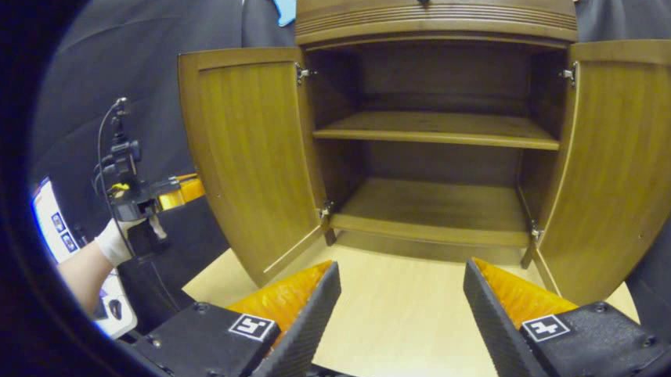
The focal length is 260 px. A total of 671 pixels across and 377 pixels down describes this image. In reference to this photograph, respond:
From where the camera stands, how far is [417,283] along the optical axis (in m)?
0.537

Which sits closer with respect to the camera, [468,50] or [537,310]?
[537,310]

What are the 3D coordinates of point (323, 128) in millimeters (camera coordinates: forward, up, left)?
(576, 158, 32)

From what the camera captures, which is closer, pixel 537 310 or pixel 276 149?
pixel 537 310

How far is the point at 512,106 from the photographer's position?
56.4cm

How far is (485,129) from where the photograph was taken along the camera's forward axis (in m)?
0.435

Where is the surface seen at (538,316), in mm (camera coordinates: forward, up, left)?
(63, -63, -74)

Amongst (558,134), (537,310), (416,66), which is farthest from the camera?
(416,66)

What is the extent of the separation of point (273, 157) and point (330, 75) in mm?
288

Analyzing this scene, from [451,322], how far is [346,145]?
594 mm

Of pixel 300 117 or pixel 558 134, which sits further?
pixel 300 117

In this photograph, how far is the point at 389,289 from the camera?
0.540 m

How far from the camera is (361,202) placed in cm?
74.3

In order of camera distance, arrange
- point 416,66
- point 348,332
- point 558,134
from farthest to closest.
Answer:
point 416,66
point 348,332
point 558,134

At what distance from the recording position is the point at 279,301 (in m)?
0.107

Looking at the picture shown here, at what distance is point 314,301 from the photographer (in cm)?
11.0

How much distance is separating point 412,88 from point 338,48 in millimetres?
313

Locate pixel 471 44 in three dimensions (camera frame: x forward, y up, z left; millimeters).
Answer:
(374, 340, -261)

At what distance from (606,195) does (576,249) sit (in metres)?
0.129

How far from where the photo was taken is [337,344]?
1.379 ft

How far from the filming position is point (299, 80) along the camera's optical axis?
0.472m

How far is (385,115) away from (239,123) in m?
0.401

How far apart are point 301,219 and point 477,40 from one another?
56.1 cm
